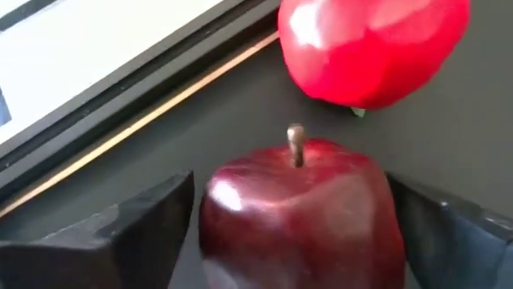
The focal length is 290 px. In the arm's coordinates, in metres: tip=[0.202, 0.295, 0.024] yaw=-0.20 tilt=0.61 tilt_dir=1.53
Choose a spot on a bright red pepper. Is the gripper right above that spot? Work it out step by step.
Bright red pepper: pixel (372, 31)
Spot straight below the gripper: (288, 182)
Error right in the picture ≈ 0.028 m
Error up in the picture ≈ 0.043 m
Picture right, in the arm's axes = (cos(yaw), sin(yaw)) = (cos(-0.20), sin(-0.20)) = (0.980, -0.199)
Picture up, in the arm's axes = (-sin(yaw), cos(yaw)) = (0.199, 0.980)
Move = error right × picture right + error up × picture up = 0.028 × (0.980, -0.199) + 0.043 × (0.199, 0.980) = (0.036, 0.037) m
New position = tip + move = (0.202, 0.295) + (0.036, 0.037) = (0.238, 0.332) m
Distance to move = √(0.036² + 0.037²) = 0.052 m
Lined up (within 0.02 m)? 0.052 ≥ 0.02, so no
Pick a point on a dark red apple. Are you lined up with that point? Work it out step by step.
Dark red apple: pixel (300, 209)
Spot straight below the gripper: (288, 182)
Error right in the picture ≈ 0.004 m
Error up in the picture ≈ -0.010 m
Picture right, in the arm's axes = (cos(yaw), sin(yaw)) = (cos(-0.20), sin(-0.20)) = (0.980, -0.199)
Picture up, in the arm's axes = (-sin(yaw), cos(yaw)) = (0.199, 0.980)
Move = error right × picture right + error up × picture up = 0.004 × (0.980, -0.199) + (-0.010) × (0.199, 0.980) = (0.002, -0.011) m
New position = tip + move = (0.202, 0.295) + (0.002, -0.011) = (0.204, 0.284) m
Distance to move = √(0.002² + (-0.011)²) = 0.011 m
Lined up (within 0.02 m)? 0.011 < 0.02, so yes
